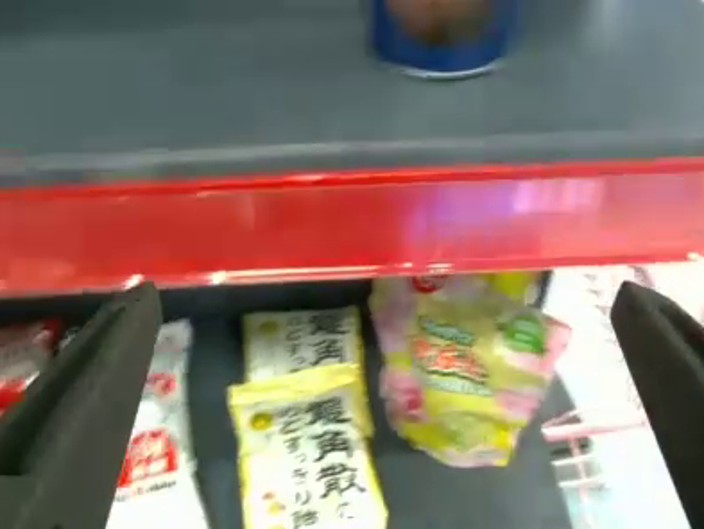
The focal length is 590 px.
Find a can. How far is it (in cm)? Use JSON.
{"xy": [441, 38], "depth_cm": 23.9}
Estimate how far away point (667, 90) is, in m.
0.24
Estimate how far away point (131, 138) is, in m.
0.23
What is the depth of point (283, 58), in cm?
26.4
